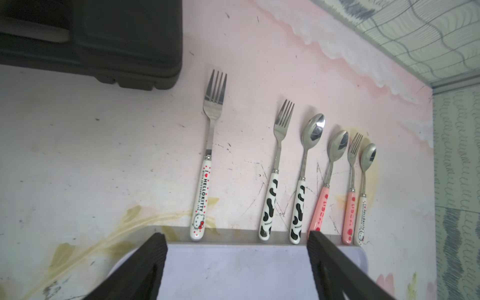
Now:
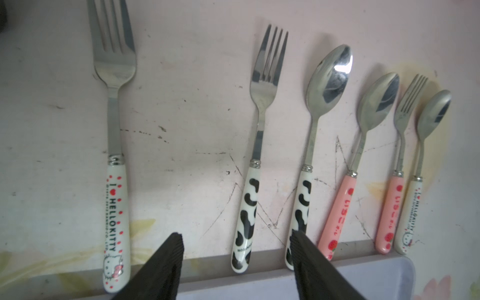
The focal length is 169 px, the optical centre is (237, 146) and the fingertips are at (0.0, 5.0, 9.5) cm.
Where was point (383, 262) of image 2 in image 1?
[348, 248]
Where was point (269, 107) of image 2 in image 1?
[283, 140]
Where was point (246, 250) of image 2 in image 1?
[269, 224]
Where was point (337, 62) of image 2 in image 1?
[318, 121]
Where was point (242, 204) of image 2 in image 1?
[267, 195]
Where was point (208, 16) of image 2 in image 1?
[257, 91]
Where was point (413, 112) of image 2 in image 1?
[357, 154]
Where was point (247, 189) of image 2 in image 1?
[271, 185]
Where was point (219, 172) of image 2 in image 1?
[255, 174]
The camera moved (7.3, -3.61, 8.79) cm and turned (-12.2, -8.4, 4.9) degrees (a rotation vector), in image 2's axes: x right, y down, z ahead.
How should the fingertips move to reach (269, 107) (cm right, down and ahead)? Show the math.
In image 1: (283, 140)
Lens distortion: small
Corrected for the turn = (283, 140) rotated by (12.2, 8.4, -4.9) degrees = (311, 96)
Disparity in x = 311 − 269 = 42 px
Pixels from centre = 311 − 237 = 74 px
Depth = (focal length × move right − pixels from centre × move ahead) / disparity = (169 × 7.3 − 74 × 8.79) / 42 = (1233.7 − 650.46) / 42 = 583.24 / 42 = 13.9 cm
Right of the camera ≈ 2.6 cm
Down from the camera ≈ -3.0 cm
Offset = (right, down, depth) − fingertips = (2.6, -3.0, 13.9) − (0.0, 5.0, 9.5) = (2.6, -8.0, 4.4) cm
Would the fingertips close on that exact spot? no
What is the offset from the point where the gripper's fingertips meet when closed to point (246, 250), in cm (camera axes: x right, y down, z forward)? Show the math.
In image 1: (269, 224)
Lens distortion: small
Corrected for the turn = (269, 224) rotated by (12.2, 8.4, -4.9) degrees = (297, 182)
Disparity in y = 182 − 250 = -68 px
Pixels from centre = 182 − 146 = 36 px
Depth = (focal length × move down − pixels from centre × move ahead) / disparity = (169 × (-3.61) − 36 × 8.79) / (-68) = (-610.09 − 316.44) / (-68) = -926.53 / (-68) = 13.6 cm
Right of the camera ≈ 0.7 cm
Down from the camera ≈ 7.8 cm
Offset = (right, down, depth) − fingertips = (0.7, 7.8, 13.6) − (0.0, 5.0, 9.5) = (0.7, 2.8, 4.1) cm
Would the fingertips close on that exact spot? no
